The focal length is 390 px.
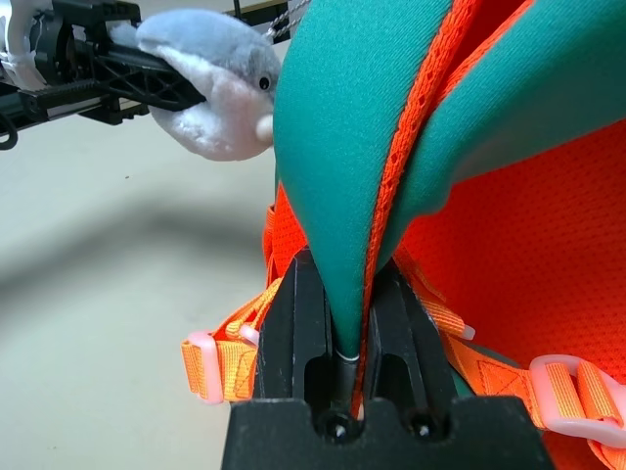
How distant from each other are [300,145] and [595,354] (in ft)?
0.523

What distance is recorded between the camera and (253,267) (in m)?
0.340

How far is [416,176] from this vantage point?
0.256 ft

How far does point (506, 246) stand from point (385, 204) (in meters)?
0.123

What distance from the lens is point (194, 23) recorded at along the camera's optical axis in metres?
0.214

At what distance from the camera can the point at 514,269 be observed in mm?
177

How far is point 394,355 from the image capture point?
78 millimetres

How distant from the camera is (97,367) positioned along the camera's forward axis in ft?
0.878

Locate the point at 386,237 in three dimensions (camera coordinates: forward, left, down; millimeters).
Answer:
(87, -18, 1)

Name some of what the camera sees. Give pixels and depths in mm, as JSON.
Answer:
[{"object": "teal strap", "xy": [337, 196], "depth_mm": 85}]

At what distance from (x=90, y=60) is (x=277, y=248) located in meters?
0.167

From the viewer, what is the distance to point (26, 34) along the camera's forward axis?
8.78 inches

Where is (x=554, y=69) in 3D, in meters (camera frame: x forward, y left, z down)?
(0.065, -0.042, -0.028)

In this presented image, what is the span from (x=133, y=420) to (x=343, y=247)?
0.219 m

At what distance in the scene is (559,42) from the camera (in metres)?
0.062
